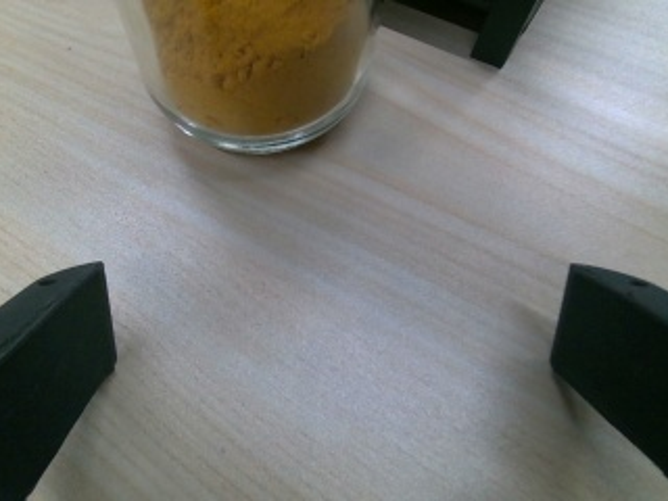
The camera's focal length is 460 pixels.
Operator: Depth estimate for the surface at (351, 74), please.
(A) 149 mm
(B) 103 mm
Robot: A
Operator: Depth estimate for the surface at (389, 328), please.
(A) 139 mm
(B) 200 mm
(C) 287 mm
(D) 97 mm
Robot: A
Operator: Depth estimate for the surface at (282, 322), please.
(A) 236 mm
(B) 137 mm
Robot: B
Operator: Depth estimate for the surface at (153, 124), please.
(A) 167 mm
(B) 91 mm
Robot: A
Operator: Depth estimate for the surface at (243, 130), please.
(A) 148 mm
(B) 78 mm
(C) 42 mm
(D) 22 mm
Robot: A
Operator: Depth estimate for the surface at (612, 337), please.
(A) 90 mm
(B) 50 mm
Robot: A
